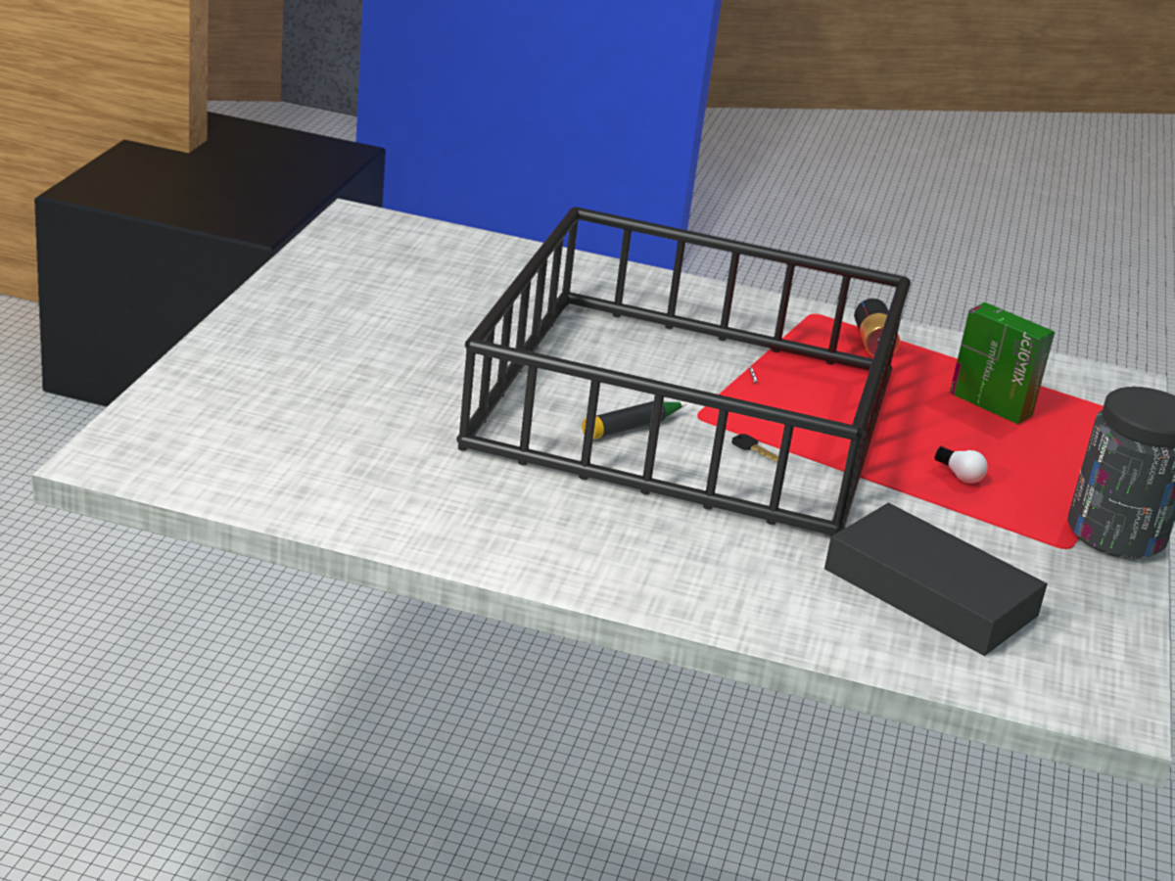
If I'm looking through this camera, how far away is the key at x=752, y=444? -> Estimated at 5.0 feet.
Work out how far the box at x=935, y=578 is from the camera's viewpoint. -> About 4.4 feet from the camera.
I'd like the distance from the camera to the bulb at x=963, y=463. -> The camera is 5.0 feet from the bulb at x=963, y=463.
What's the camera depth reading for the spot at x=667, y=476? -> 4.9 feet or so.
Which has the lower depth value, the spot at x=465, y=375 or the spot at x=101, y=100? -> It looks like the spot at x=465, y=375 is nearer.
